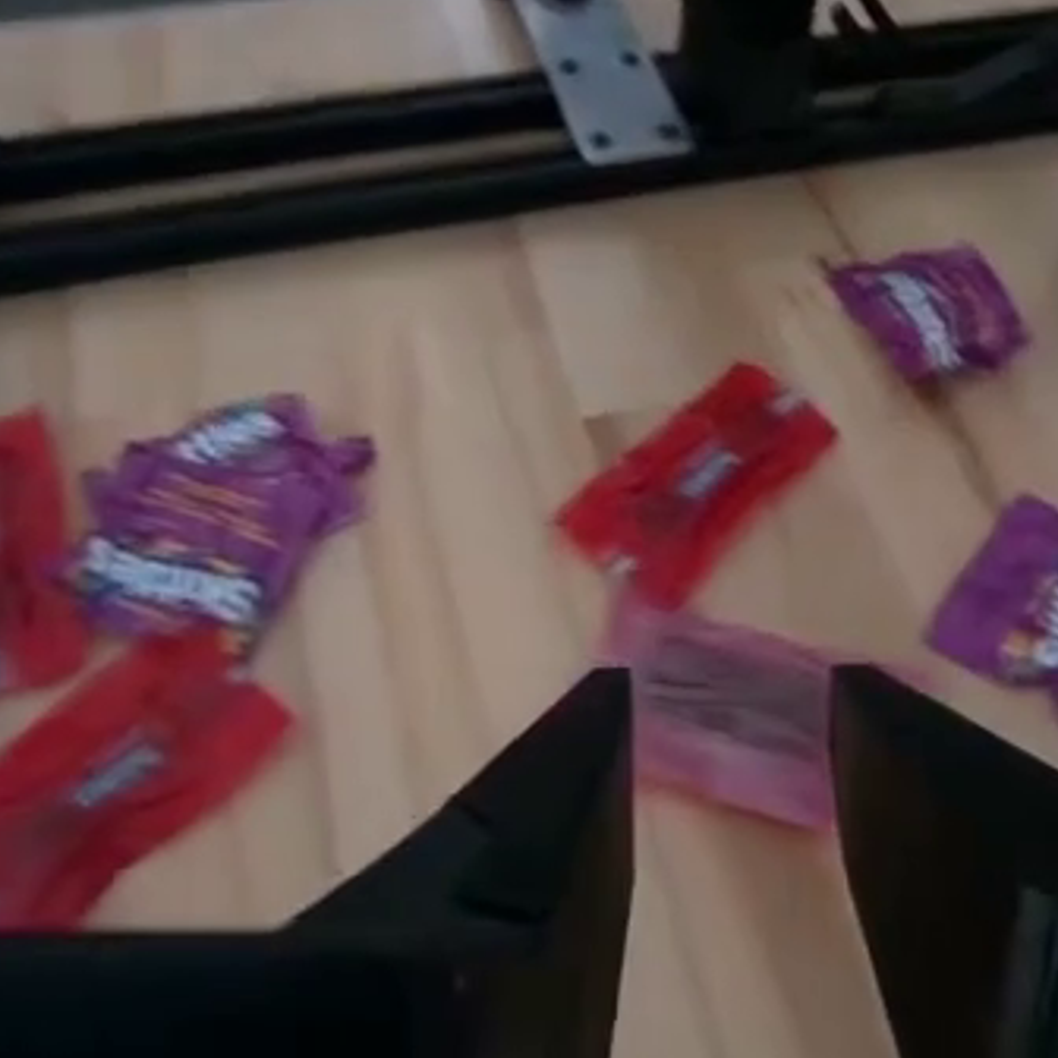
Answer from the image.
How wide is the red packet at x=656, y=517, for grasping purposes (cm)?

4.8 cm

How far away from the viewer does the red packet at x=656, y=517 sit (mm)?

367 mm

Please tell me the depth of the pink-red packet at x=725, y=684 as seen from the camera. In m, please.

0.338 m

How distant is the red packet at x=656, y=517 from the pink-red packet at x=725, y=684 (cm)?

6.7 cm

